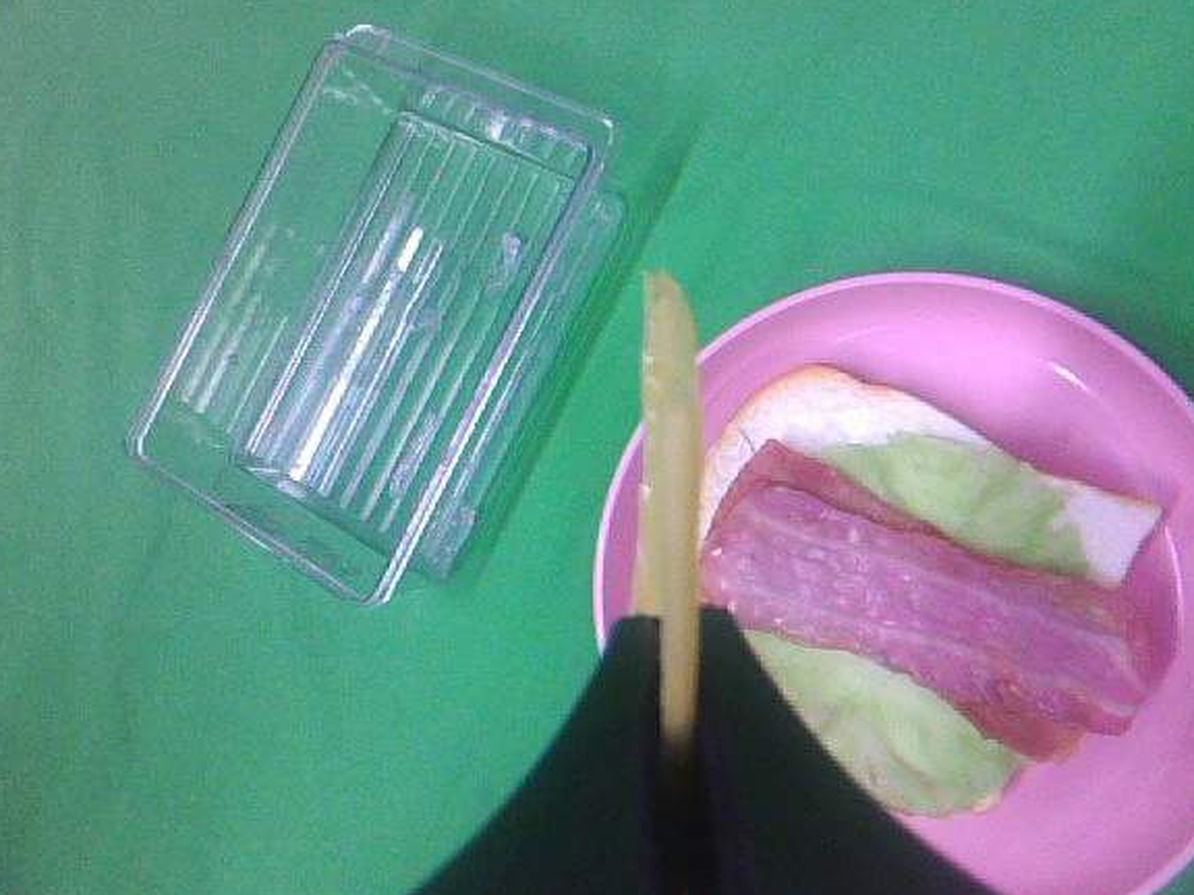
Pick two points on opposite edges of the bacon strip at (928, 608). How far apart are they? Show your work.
Real size ≈ 13.6 cm
Edge pixels: (716, 512), (1139, 704)
Size in pixels = sqrt((1139 - 716)^2 + (704 - 512)^2) = 465 px
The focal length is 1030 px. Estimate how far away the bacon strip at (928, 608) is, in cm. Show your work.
Distance from the camera = focal length * real size / size in pixels = 1030 * 13.6 / 465 = 30.1 cm
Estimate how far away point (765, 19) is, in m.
0.403
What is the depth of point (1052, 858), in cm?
31.5
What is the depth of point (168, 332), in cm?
46.7
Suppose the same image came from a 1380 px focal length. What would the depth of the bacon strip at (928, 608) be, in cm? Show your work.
Distance from the camera = focal length * real size / size in pixels = 1380 * 13.6 / 465 = 40.4 cm
